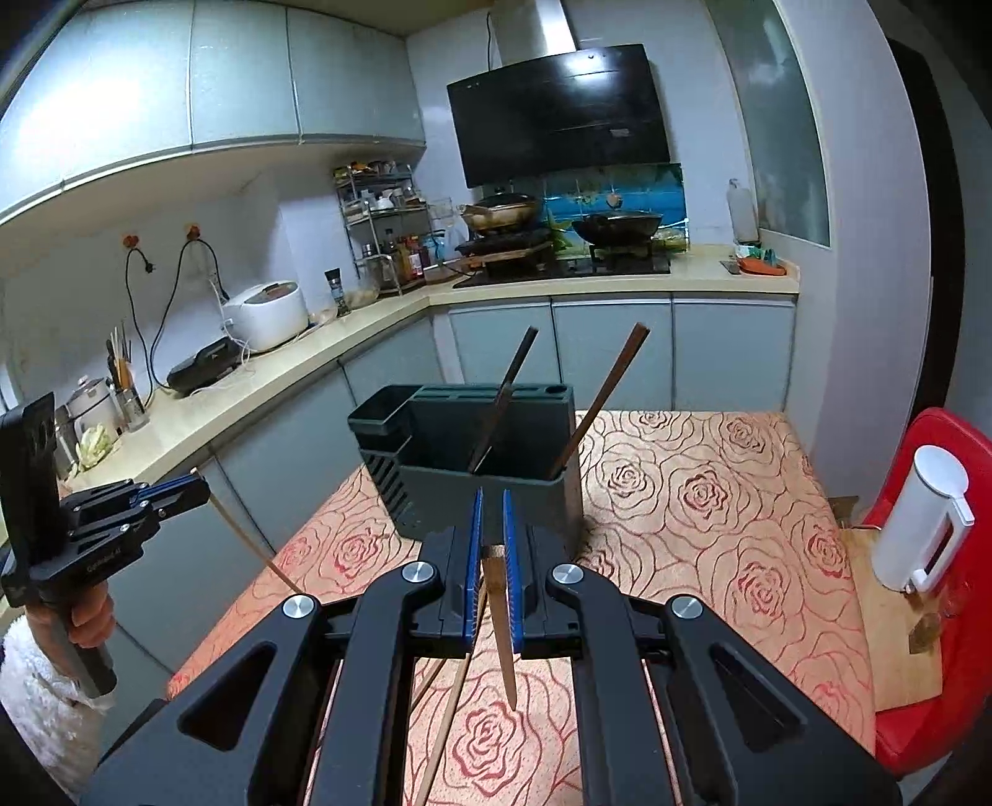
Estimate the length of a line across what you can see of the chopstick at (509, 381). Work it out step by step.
Physical span ~ 13.7 cm
Edges: (471, 474), (532, 327)
Span in the image = sqrt((532 - 471)**2 + (474 - 327)**2) = 159 px
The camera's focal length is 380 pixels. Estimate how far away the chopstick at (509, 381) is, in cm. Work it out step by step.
Distance from the camera = focal length * physical span / span in the image = 380 * 13.7 / 159 = 32.7 cm
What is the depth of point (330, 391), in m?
0.946
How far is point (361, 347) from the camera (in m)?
1.043
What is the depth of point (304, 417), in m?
0.871
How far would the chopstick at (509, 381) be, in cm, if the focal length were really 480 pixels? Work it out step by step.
Distance from the camera = focal length * physical span / span in the image = 480 * 13.7 / 159 = 41.4 cm
